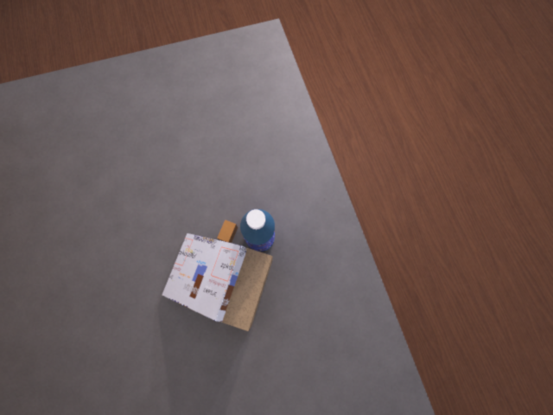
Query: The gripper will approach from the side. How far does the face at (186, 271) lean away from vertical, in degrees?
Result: 55
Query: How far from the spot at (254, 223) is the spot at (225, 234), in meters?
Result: 0.16
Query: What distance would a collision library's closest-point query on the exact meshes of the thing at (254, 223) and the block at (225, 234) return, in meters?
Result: 0.02
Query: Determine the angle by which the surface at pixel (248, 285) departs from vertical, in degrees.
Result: 90
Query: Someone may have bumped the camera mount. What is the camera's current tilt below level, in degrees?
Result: 74
